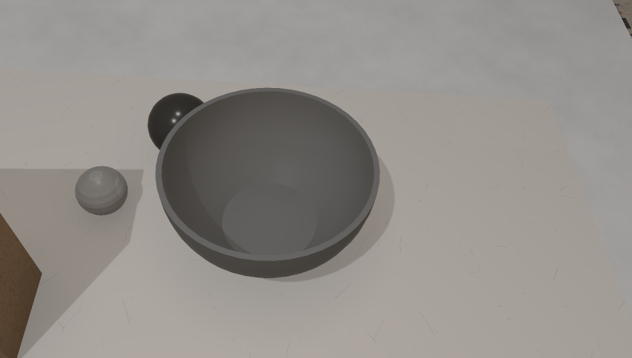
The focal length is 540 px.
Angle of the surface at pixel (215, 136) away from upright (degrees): 21 degrees
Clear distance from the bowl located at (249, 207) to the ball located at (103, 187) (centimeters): 3.6 cm
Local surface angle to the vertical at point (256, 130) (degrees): 25 degrees
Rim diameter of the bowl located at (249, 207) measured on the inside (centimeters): 11.4 cm
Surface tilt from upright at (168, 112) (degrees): 66 degrees
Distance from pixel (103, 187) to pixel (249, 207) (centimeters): 8.7 cm
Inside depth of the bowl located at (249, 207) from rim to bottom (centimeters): 5.5 cm
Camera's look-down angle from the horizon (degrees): 51 degrees
